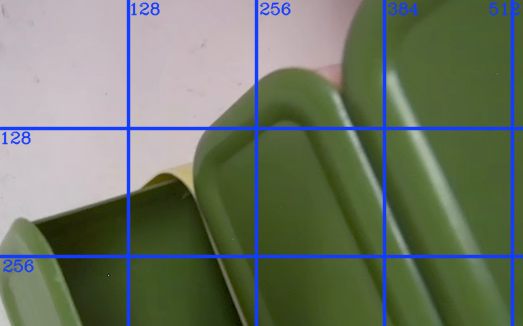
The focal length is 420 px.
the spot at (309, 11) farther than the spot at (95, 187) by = 237 mm.
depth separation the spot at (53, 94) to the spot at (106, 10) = 53 mm.
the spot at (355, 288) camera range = 136 mm.
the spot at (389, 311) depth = 129 mm.
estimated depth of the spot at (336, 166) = 132 mm.
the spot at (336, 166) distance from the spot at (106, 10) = 220 mm.
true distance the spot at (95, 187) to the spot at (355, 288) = 155 mm.
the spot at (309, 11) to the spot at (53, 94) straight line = 298 mm.
